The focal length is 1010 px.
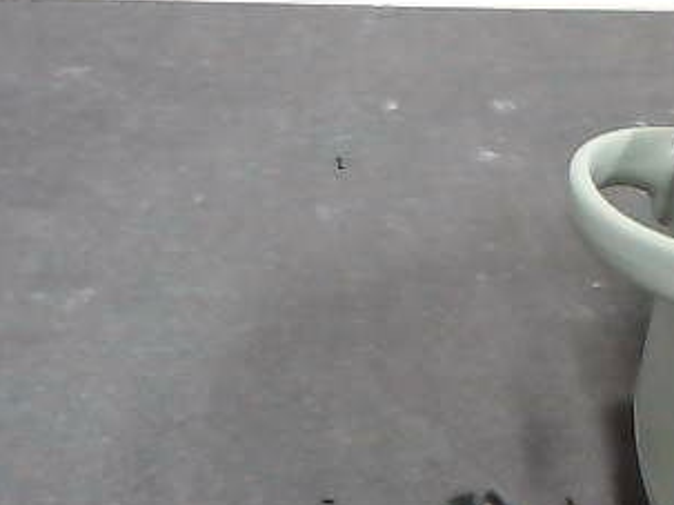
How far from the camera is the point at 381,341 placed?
37.9 centimetres

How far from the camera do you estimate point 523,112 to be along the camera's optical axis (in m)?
0.578

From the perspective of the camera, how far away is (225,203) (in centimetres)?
48.1

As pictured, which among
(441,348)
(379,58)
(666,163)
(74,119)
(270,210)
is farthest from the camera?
(379,58)

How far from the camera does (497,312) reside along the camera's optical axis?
0.394m

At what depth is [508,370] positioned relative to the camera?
361mm

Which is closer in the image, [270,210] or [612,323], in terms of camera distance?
[612,323]

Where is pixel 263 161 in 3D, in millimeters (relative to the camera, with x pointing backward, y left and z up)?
(-521, 36, 45)

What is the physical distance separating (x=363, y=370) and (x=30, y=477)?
114 mm

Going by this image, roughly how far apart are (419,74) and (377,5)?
0.155 meters

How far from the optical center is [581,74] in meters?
0.634

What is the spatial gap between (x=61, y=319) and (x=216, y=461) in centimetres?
10.7

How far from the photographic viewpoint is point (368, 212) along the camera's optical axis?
1.549 ft

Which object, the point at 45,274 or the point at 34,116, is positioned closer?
the point at 45,274

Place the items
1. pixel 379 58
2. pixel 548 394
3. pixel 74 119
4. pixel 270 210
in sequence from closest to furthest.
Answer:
pixel 548 394 → pixel 270 210 → pixel 74 119 → pixel 379 58

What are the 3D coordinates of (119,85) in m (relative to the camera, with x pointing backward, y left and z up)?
(-0.615, 0.124, 0.095)

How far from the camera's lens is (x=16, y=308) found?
406 millimetres

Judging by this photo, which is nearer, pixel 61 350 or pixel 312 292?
pixel 61 350

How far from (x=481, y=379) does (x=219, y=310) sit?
4.29 inches

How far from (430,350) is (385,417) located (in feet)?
0.140

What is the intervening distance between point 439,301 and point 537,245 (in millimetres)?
66

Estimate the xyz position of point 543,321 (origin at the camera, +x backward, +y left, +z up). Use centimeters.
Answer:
(-38.8, -8.1, -2.7)

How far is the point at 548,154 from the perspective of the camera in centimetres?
52.7
